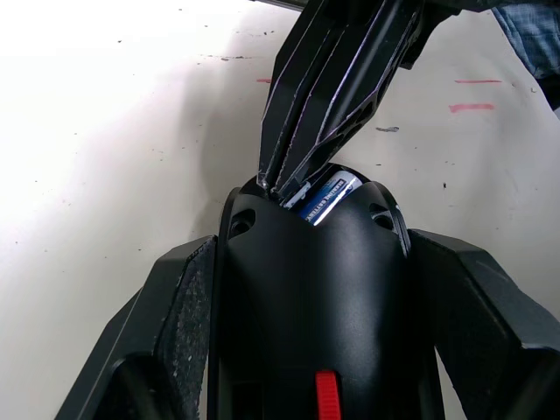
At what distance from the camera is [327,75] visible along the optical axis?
0.093 m

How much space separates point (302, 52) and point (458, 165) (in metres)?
0.080

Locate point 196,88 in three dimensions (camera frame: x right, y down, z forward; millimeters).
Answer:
(-41, -60, 168)

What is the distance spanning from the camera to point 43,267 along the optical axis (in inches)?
4.56

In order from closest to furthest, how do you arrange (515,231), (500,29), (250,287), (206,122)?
(250,287)
(515,231)
(206,122)
(500,29)

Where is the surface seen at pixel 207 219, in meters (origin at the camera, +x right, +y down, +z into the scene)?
(-0.026, 0.003, 0.125)

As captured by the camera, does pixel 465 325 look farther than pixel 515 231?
No

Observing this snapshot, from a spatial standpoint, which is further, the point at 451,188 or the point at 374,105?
the point at 451,188

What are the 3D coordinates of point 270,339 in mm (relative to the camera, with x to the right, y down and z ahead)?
(-2, 28, 77)

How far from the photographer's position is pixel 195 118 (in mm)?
156

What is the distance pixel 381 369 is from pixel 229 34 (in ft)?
0.616

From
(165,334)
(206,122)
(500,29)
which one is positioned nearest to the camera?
(165,334)

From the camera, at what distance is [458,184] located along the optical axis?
132 mm

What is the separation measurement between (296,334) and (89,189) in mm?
104

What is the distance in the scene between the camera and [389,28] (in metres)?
0.093

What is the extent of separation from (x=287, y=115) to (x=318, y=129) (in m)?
0.010

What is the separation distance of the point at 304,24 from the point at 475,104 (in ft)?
0.323

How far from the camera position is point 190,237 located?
12.1 cm

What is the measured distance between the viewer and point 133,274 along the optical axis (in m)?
0.114

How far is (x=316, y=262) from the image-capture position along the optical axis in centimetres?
8.5

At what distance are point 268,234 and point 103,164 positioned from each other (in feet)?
0.294

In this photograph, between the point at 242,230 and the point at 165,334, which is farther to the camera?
the point at 242,230

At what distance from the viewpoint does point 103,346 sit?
58mm
